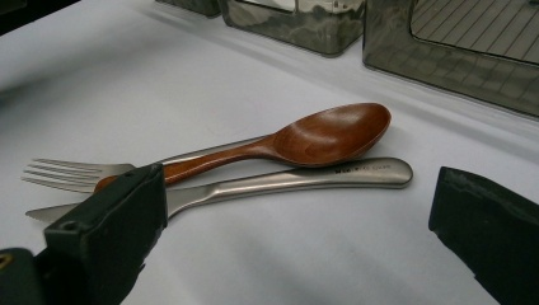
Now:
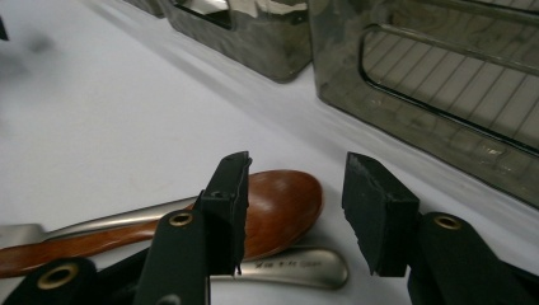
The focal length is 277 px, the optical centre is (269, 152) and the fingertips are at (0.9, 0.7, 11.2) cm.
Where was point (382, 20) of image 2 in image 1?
out of view
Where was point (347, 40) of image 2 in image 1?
[401, 6]
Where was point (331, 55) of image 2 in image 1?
[384, 20]
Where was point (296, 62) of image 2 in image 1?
[345, 40]
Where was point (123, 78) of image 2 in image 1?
[185, 60]
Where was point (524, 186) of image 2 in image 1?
out of view
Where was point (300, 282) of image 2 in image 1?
[373, 181]
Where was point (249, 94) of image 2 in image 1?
[304, 66]
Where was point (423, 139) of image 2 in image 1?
[459, 84]
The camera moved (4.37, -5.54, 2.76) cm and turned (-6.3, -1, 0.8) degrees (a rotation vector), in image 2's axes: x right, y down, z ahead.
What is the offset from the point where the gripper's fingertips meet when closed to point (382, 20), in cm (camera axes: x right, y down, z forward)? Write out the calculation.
Match in image 1: out of view, so can't triangulate
Depth ≈ 10.2 cm
Right of the camera = (x - centre x) × depth / focal length = (382 - 269) × 10.2 / 277 = 4.2 cm
Down from the camera = (y - centre y) × depth / focal length = (20 - 152) × 10.2 / 277 = -4.9 cm
Offset = (right, down, depth) - fingertips = (4.2, -4.9, 10.2) - (0.9, 0.7, 11.2) = (3.3, -5.6, -1.0) cm
Would closing now pinch that exact spot? no
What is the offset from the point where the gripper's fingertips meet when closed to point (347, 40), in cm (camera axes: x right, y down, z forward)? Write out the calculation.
Match in image 1: (401, 6)
Lens distortion: small
With the camera's turn undone = (401, 6) rotated by (6.3, 1, -0.8) degrees = (414, -39)
Disparity in y = -39 - 40 = -79 px
Pixels from centre = -39 - 152 = -191 px
Depth = (focal length × move down - pixels from centre × move ahead) / disparity = (277 × (-5.54) - (-191) × 2.76) / (-79) = (-1534.58 - (-527.16)) / (-79) = -1007.42 / (-79) = 12.8 cm
Right of the camera = (x - centre x) × depth / focal length = (347 - 269) × 12.8 / 277 = 3.6 cm
Down from the camera = (y - centre y) × depth / focal length = (40 - 152) × 12.8 / 277 = -5.2 cm
Offset = (right, down, depth) - fingertips = (3.6, -5.2, 12.8) - (0.9, 0.7, 11.2) = (2.7, -5.9, 1.6) cm
Would closing now pinch that exact spot? no
